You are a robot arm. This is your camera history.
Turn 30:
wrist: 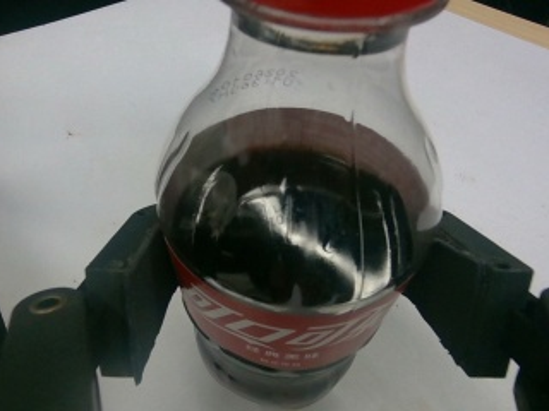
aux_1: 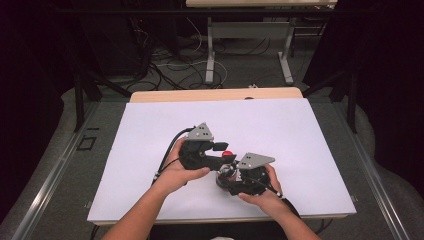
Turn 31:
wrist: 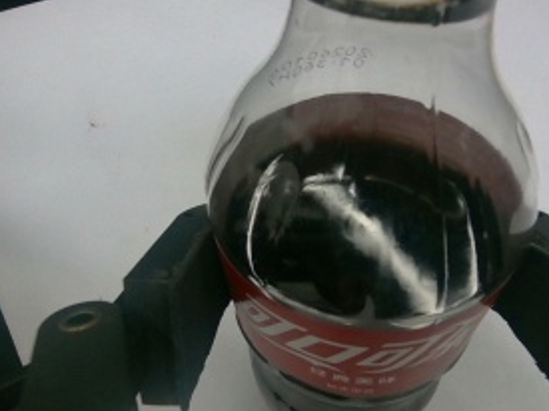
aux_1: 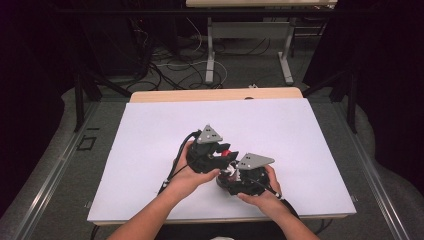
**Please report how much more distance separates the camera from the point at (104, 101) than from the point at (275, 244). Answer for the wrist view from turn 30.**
23.5 cm.

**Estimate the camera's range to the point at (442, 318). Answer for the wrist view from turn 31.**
Looks like 6.8 cm.

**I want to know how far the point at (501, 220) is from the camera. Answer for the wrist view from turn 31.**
Estimated at 7.2 cm.

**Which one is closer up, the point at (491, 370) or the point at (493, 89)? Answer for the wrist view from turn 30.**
Should be the point at (491, 370).

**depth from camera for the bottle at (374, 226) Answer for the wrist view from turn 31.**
Around 6.8 cm.

